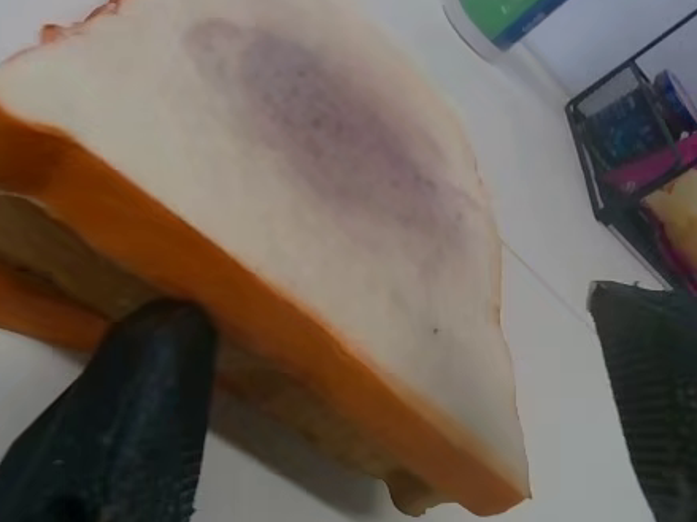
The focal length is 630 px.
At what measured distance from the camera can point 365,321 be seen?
0.104 meters

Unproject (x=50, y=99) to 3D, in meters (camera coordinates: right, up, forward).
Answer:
(-0.037, 0.020, 0.078)

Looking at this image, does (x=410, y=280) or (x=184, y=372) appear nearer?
(x=184, y=372)

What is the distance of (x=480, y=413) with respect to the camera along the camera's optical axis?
122 mm

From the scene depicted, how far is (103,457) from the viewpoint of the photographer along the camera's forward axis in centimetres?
6.3

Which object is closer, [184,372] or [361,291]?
[184,372]

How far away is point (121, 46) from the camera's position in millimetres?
96

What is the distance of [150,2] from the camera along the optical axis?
0.110 meters

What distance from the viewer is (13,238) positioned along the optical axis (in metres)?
0.093

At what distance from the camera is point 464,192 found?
17.1 cm

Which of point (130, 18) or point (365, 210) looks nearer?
point (130, 18)

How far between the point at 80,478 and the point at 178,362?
0.019m

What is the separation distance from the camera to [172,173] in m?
0.087

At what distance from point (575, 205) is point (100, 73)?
0.377 meters

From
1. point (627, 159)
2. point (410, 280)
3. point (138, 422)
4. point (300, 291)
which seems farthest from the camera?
point (627, 159)

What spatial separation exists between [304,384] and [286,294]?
0.020m

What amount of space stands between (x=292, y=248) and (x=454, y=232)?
0.063m

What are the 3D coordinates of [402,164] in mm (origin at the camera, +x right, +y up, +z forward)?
(13, 23, 148)

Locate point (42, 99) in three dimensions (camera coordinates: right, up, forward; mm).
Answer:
(-38, 20, 77)

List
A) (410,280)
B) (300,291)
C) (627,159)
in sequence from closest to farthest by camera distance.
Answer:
(300,291) < (410,280) < (627,159)

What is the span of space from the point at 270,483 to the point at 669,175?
1.379ft

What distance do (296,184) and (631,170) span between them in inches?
17.48

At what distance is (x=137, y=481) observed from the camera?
66 mm
